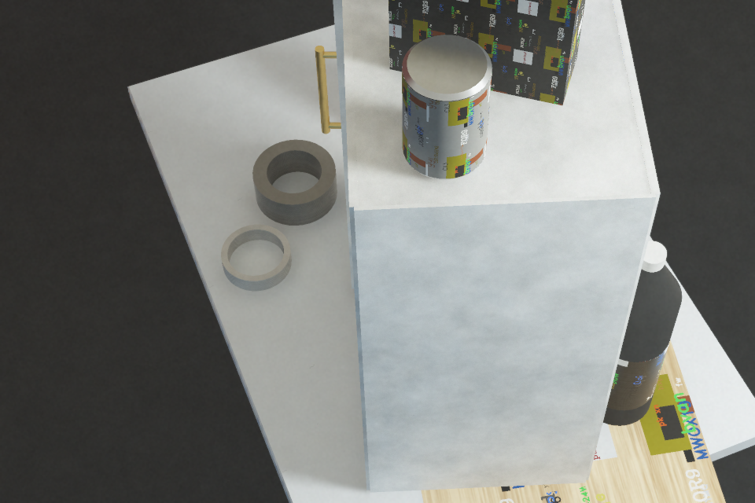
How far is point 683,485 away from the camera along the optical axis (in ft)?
5.249

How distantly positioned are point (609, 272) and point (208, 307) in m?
1.427

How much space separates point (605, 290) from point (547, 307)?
59 mm

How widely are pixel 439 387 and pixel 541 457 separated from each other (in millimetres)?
212

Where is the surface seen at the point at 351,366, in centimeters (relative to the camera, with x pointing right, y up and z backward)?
(-3.3, -14.8, -170.5)

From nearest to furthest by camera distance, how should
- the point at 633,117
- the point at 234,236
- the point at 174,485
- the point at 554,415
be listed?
the point at 633,117 → the point at 554,415 → the point at 234,236 → the point at 174,485

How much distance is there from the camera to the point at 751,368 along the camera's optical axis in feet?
8.039

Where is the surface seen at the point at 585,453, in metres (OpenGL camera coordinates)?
(0.241, -0.235, -1.541)

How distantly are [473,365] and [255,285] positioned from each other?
0.483 meters

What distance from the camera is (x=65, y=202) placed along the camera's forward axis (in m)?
2.707

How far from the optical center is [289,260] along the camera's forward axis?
178.3 centimetres

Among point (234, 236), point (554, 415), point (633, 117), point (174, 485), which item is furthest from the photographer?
point (174, 485)

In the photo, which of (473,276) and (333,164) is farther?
(333,164)

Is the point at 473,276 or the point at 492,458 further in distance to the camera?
the point at 492,458

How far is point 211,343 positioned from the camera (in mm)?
2505

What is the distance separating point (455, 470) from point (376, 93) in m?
0.537

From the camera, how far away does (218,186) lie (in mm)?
1879

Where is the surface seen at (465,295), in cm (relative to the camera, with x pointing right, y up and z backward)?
(8.3, -4.2, -125.8)

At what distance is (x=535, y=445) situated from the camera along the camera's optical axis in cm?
151.8

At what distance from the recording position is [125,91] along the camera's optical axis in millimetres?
2879

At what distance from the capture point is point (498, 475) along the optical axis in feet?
5.181

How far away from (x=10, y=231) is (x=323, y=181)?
1.077m

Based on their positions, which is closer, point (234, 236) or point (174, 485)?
point (234, 236)
